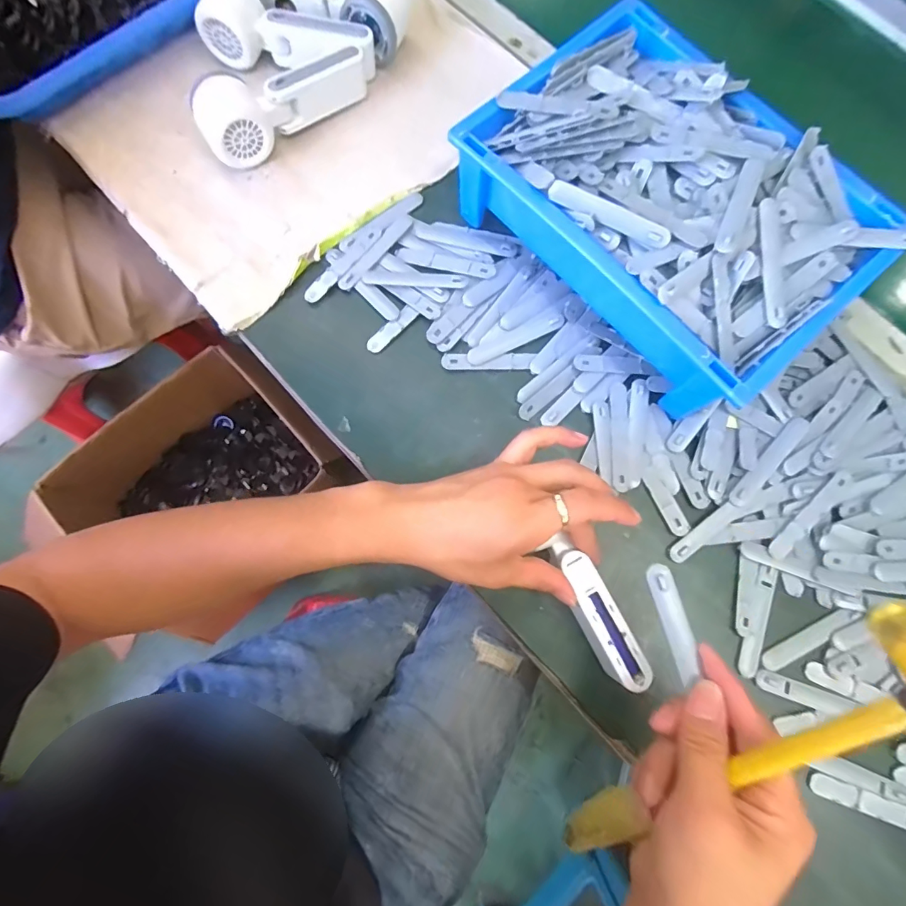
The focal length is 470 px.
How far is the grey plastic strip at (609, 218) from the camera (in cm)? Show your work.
Endpoints: (550, 186), (668, 244)
True span: about 9.8 cm
Apparent span = sqrt((668 - 550)^2 + (244 - 186)^2) = 131 px
Depth = focal length * true span / apparent span = 470 * 9.8 / 131 = 35.2 cm
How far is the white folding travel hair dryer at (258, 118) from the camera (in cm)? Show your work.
Endpoints: (196, 125), (367, 89)
True span: about 16.5 cm
Apparent span = sqrt((367 - 196)^2 + (125 - 89)^2) = 175 px
Depth = focal length * true span / apparent span = 470 * 16.5 / 175 = 44.3 cm
